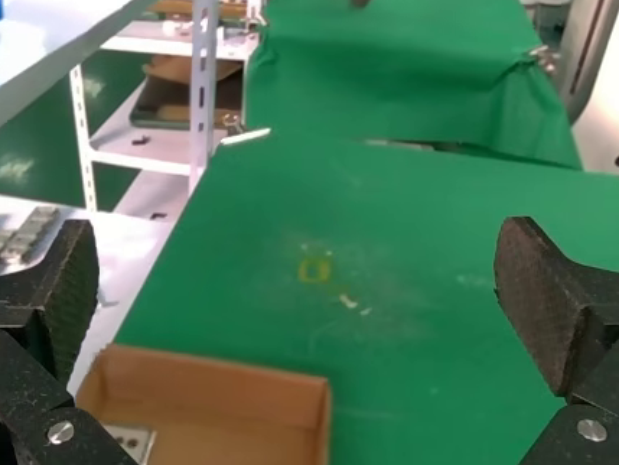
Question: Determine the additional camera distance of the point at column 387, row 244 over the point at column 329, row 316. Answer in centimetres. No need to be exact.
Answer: 11 cm.

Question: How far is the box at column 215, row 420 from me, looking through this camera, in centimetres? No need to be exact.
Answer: 51 cm.

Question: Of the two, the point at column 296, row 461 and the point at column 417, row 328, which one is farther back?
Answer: The point at column 417, row 328.

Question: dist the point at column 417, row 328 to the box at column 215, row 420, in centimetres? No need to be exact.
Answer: 22 cm.

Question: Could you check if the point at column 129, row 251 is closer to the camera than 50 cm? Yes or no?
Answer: No.

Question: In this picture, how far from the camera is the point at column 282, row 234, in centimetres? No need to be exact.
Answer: 72 cm.

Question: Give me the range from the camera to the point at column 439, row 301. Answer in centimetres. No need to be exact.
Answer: 66 cm.

